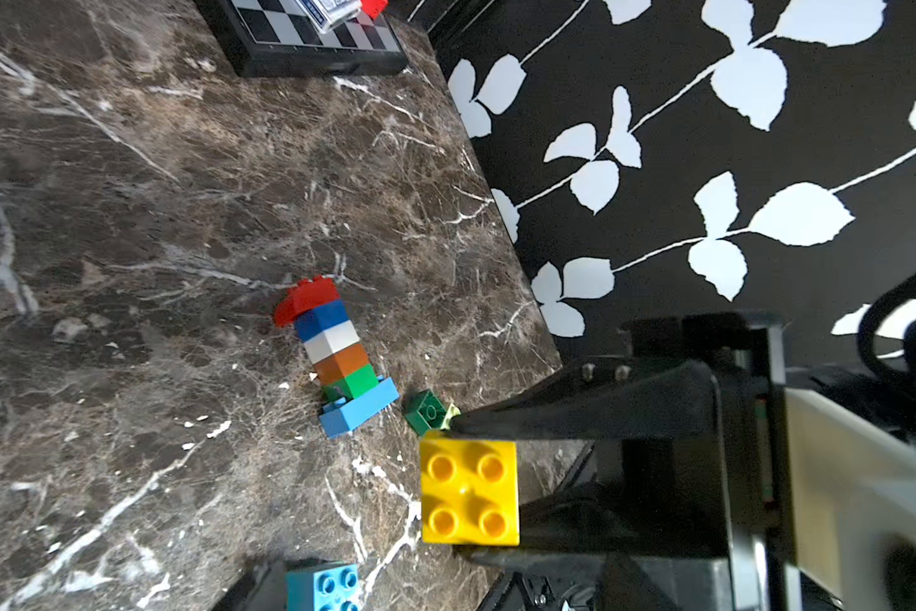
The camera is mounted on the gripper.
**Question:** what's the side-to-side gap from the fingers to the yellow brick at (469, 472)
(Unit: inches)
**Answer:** 0.4 in to the right.

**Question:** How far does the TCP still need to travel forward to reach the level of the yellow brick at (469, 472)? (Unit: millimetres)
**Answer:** 42 mm more.

